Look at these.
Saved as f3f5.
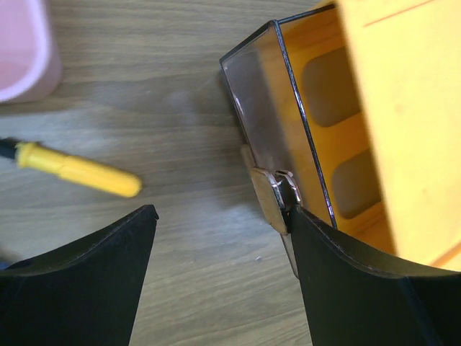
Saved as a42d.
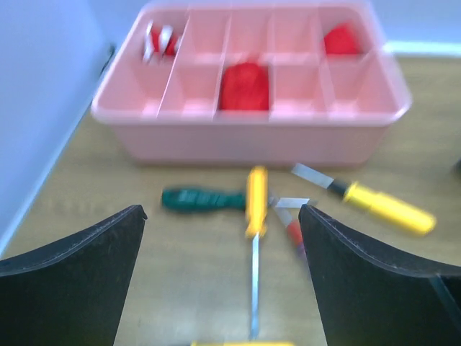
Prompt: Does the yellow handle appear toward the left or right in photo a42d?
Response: right

